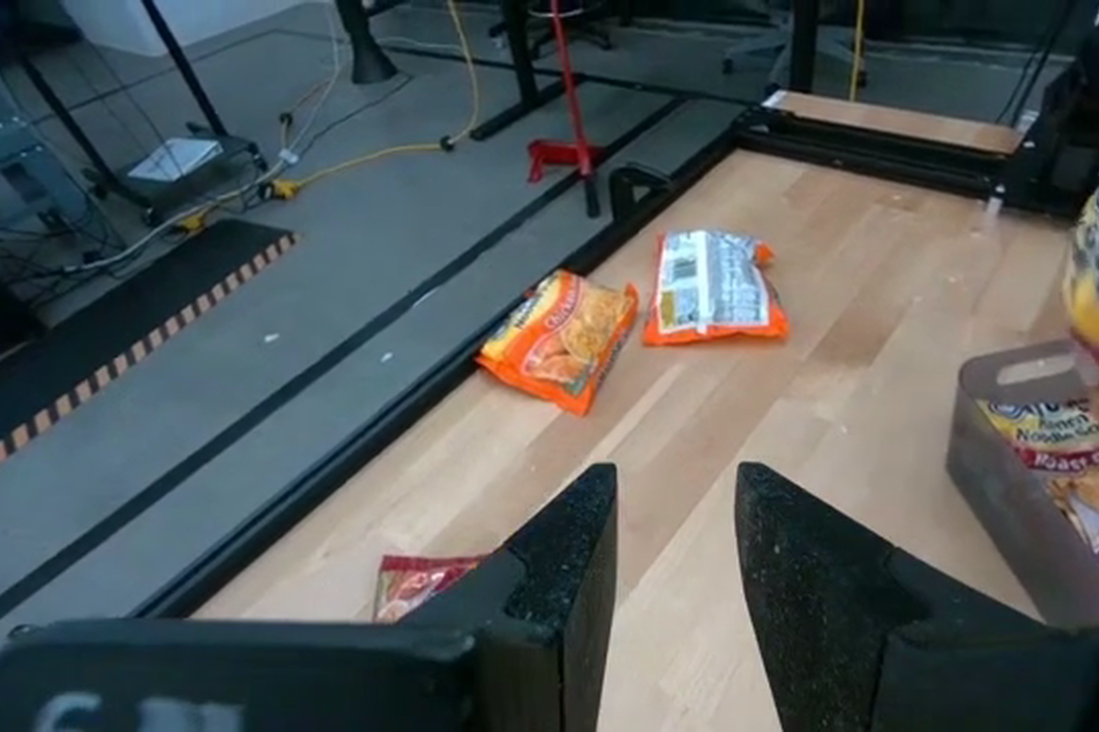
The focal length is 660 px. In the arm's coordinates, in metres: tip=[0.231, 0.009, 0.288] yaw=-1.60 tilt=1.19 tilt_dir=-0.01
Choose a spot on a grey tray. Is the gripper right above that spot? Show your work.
Grey tray: pixel (1051, 560)
Where the gripper would land: below the image
Offset right in the image ≈ 0.214 m
Offset up in the image ≈ 0.127 m
Image right, in the arm's axes = (cos(yaw), sin(yaw)) = (cos(-1.60), sin(-1.60)) = (-0.029, -1.000)
Image up, in the arm's axes = (-sin(yaw), cos(yaw)) = (1.000, -0.029)
Move = offset right × image right + offset up × image up = 0.214 × (-0.029, -1.000) + 0.127 × (1.000, -0.029) = (0.121, -0.218) m
New position = tip + move = (0.231, 0.009) + (0.121, -0.218) = (0.352, -0.209) m
Distance to move = √(0.121² + (-0.218)²) = 0.249 m
Lined up (within 0.02 m)? 0.249 ≥ 0.02, so no
